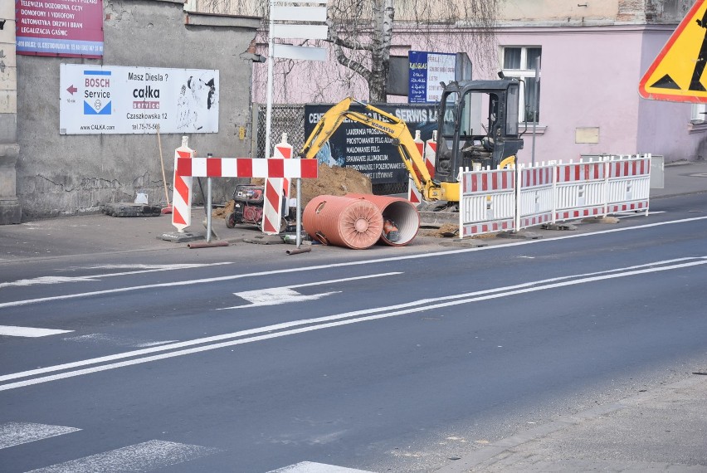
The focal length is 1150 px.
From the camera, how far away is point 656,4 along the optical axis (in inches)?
1335

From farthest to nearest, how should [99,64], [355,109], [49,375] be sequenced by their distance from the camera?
[355,109] → [99,64] → [49,375]

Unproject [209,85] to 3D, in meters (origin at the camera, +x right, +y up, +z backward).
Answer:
(-2.85, 2.98, -22.83)

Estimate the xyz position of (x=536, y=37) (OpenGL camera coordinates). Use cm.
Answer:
(562, 611, -3547)

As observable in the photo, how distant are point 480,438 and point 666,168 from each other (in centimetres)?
2864

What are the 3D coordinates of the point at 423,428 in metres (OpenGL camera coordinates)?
(0.47, -1.29, -7.73)

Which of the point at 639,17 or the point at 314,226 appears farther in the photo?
the point at 639,17

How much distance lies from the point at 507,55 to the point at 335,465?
101ft

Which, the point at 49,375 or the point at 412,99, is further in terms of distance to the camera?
the point at 412,99

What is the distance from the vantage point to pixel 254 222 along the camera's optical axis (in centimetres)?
1948

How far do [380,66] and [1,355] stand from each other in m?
18.3

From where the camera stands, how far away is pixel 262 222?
18.8 metres

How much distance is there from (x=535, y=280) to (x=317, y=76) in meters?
25.1

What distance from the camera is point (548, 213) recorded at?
20.8 m

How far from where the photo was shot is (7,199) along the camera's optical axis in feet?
61.7

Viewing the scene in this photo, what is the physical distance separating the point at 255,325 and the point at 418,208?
32.5 feet

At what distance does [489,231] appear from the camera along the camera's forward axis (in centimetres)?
1927

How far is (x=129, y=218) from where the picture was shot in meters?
20.5

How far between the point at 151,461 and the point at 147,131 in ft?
49.9

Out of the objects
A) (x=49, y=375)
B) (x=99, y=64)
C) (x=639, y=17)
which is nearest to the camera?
(x=49, y=375)

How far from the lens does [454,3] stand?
3616 centimetres

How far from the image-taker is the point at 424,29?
3669cm

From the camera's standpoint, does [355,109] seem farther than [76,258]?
Yes
